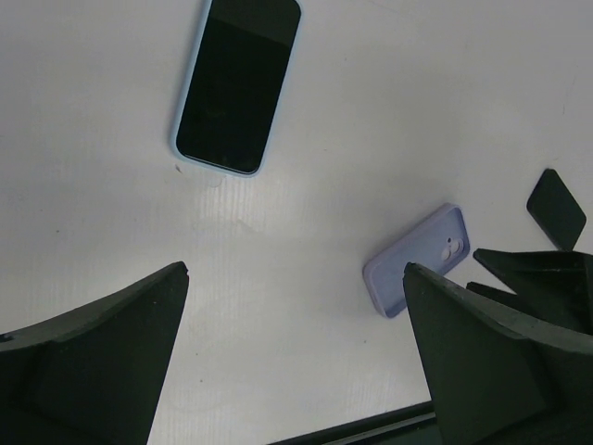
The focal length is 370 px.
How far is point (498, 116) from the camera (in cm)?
43.9
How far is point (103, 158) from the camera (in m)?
0.255
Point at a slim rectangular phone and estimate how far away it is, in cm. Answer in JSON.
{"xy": [238, 85], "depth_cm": 28.0}
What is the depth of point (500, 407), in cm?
7.8
